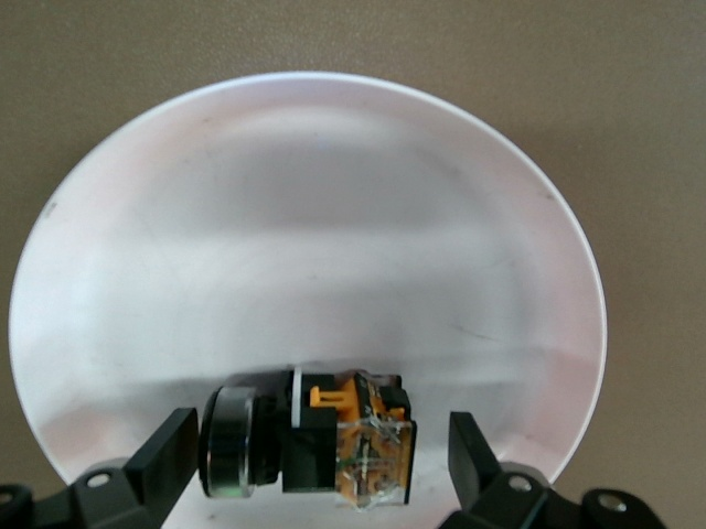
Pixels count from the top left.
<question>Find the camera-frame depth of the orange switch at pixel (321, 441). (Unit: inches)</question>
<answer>about 5.0 inches</answer>
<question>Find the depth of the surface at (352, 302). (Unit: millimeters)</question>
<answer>about 146 millimeters</answer>
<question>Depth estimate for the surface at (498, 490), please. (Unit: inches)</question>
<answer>about 4.0 inches</answer>
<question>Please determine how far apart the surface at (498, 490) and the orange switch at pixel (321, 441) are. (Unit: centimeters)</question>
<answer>about 5.2 centimeters</answer>
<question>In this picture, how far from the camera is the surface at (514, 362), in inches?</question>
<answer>about 6.0 inches</answer>
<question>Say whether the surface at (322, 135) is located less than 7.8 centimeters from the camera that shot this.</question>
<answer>no</answer>
